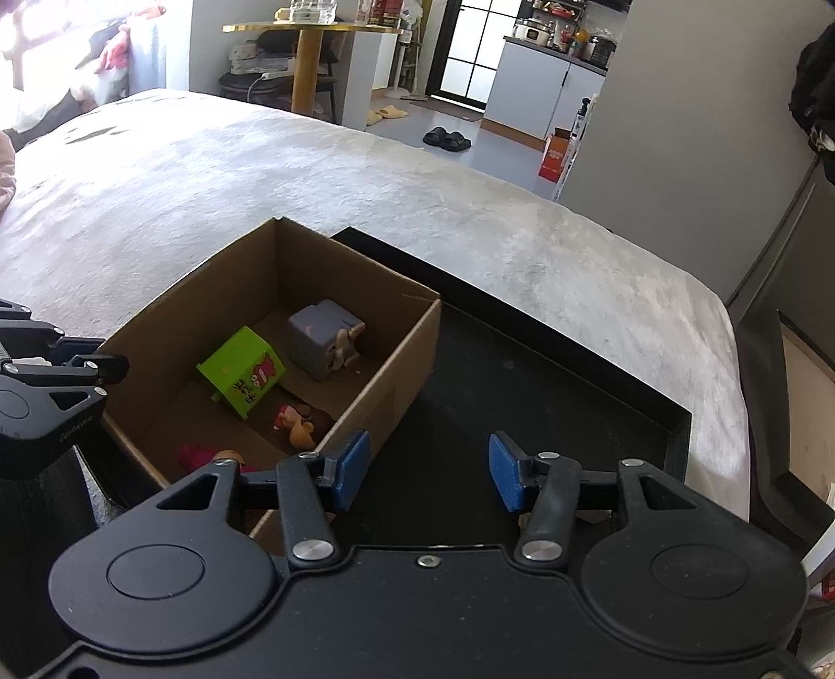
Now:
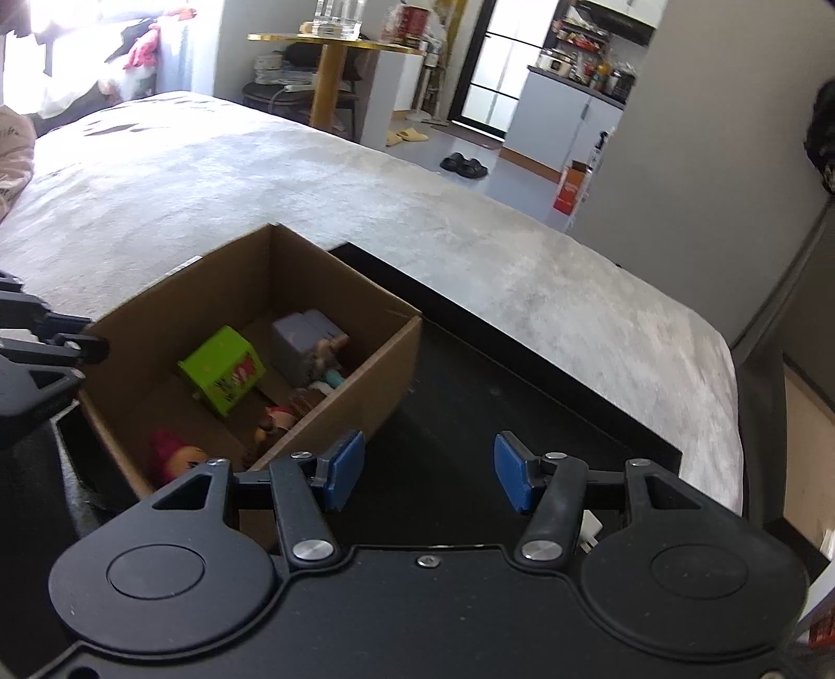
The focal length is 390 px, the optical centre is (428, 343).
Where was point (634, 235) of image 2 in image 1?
[622, 200]
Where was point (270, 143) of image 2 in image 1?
[255, 132]
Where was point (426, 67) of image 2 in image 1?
[401, 44]
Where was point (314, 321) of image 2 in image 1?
[329, 312]
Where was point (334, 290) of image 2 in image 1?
[348, 278]
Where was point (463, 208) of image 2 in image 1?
[456, 184]
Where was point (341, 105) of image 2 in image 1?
[319, 88]
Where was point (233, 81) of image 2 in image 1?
[208, 74]
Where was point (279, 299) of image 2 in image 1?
[290, 290]
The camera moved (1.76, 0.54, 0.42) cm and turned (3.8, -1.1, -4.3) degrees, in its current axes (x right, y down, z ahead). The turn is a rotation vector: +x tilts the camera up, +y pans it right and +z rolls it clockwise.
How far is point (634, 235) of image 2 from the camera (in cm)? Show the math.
Match in image 1: (622, 200)
Lens distortion: too large to triangulate
Estimated depth ≈ 128.8 cm
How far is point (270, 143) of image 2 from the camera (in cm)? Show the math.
Match in image 1: (255, 132)
Lens distortion: too large to triangulate
Estimated depth ≈ 65.9 cm
